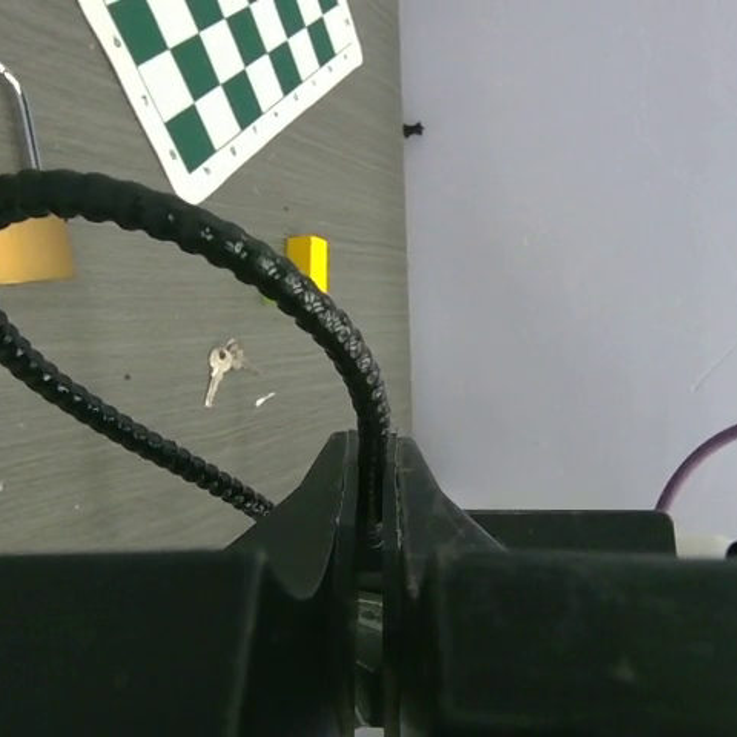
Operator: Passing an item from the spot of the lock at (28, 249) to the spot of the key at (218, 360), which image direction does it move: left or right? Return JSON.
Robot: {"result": "right"}
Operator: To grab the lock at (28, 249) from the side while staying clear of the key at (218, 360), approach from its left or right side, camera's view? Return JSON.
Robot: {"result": "left"}
